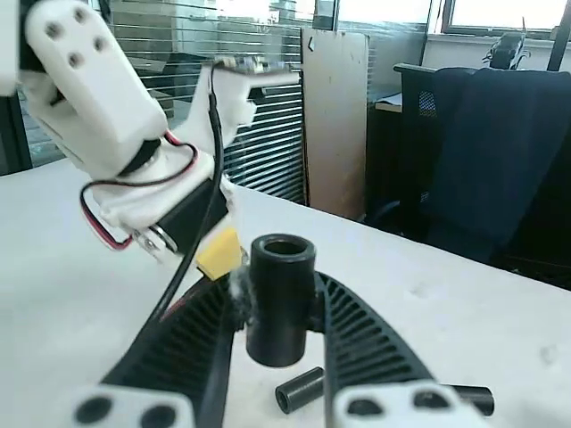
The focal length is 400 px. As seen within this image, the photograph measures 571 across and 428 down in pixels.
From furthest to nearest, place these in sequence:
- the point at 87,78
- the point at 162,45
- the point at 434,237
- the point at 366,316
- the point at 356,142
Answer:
the point at 356,142, the point at 162,45, the point at 434,237, the point at 87,78, the point at 366,316

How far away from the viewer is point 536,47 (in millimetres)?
2125

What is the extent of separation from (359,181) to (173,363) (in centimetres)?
201.8

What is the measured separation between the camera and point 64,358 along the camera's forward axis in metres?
0.301

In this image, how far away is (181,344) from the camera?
0.311ft

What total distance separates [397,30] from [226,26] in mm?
1308

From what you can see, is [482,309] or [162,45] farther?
[162,45]

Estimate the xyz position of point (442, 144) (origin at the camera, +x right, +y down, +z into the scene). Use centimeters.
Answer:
(20.3, -9.5, 55.2)

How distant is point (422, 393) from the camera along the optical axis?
0.261 ft

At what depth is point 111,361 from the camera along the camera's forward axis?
0.299 meters

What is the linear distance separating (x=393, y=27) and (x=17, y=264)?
211.2cm

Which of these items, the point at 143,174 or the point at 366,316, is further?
the point at 143,174

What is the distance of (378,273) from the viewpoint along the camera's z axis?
1.439 ft

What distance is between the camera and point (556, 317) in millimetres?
387

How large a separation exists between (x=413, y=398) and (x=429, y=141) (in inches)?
22.93

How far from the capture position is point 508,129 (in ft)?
1.572

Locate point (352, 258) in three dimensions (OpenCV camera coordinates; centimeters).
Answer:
(6.9, 5.0, 46.4)
